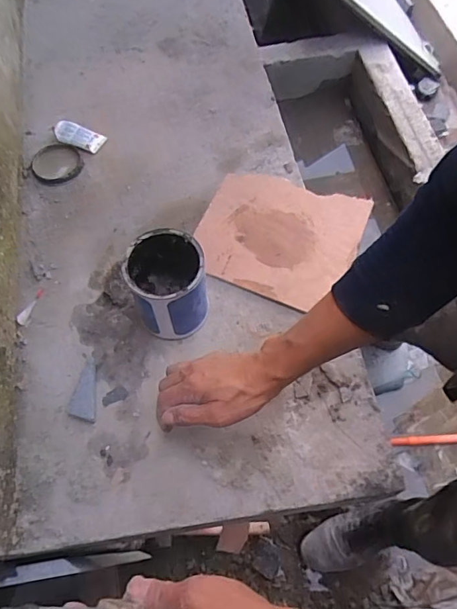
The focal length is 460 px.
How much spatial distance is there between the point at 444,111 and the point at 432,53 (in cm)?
26.9

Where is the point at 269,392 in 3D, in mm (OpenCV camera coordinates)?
(43, 95, 498)

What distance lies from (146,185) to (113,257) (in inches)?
6.01

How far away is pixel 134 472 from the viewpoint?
0.562m

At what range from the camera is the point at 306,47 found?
1.842 meters

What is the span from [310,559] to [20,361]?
90.6cm

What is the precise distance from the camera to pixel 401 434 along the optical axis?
137.2 cm

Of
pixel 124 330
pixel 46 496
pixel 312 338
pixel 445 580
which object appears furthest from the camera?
pixel 445 580

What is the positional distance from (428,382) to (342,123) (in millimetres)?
1099

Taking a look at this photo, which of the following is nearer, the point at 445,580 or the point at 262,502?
the point at 262,502

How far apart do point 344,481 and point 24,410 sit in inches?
16.44

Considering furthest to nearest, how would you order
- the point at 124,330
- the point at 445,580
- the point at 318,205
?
the point at 445,580, the point at 318,205, the point at 124,330

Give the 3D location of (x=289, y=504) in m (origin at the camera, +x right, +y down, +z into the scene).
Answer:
(0.071, 0.237, 0.548)

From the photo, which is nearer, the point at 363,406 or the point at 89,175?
the point at 363,406

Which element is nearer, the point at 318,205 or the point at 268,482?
the point at 268,482

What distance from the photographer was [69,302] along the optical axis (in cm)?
67.2

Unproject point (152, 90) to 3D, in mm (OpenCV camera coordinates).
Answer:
(-146, -410, 873)

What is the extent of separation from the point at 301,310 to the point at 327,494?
244mm

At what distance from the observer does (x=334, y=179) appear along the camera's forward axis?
5.691 feet

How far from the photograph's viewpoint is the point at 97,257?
708 mm

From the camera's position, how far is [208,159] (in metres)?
0.804

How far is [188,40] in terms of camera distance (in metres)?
0.948

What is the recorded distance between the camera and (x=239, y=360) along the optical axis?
0.522 m
